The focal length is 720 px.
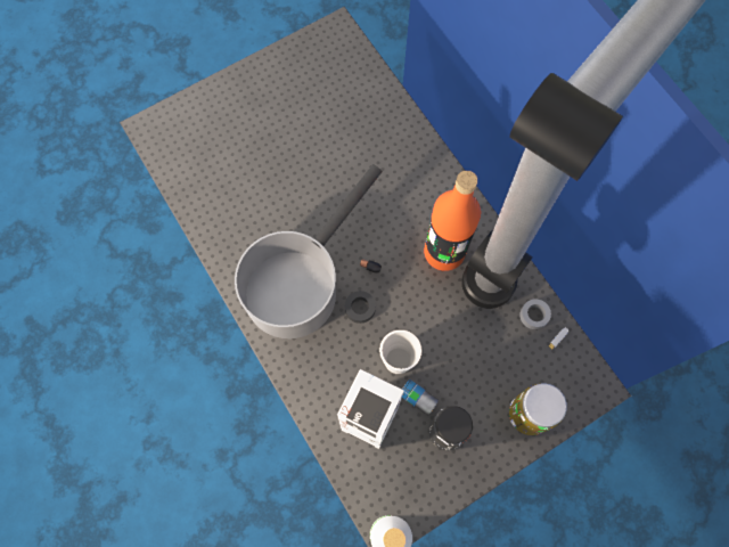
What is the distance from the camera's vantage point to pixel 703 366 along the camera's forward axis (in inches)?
79.67

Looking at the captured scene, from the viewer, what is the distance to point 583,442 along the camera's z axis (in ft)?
6.422

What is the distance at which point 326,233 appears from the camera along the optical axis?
124.0 cm

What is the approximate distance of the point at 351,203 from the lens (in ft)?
4.084

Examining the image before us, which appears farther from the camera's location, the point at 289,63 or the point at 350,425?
the point at 289,63

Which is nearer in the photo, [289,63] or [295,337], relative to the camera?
[295,337]

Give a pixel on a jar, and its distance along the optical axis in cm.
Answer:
(538,409), 112.8 cm

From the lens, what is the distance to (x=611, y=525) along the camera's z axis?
1.891 m

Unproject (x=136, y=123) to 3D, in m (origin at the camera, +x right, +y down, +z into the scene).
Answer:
(-0.448, -0.294, 1.417)

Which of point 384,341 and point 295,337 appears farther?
point 295,337

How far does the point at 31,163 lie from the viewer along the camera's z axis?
2.218 metres

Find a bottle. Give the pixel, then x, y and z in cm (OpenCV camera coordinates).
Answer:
(453, 223), at (14.0, -7.8, 113.2)

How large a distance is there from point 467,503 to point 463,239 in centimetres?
43.5

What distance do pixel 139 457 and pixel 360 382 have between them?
44.30 inches

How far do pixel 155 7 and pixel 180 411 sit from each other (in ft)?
4.405

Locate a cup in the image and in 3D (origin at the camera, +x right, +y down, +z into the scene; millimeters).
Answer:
(400, 351), at (63, 137, 1271)

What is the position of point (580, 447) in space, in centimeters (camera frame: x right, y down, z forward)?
(58.3, 46.9, 195.4)

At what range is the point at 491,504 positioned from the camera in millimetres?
1907

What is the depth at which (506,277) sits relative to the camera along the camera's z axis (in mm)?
1163

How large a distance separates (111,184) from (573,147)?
181.1 cm
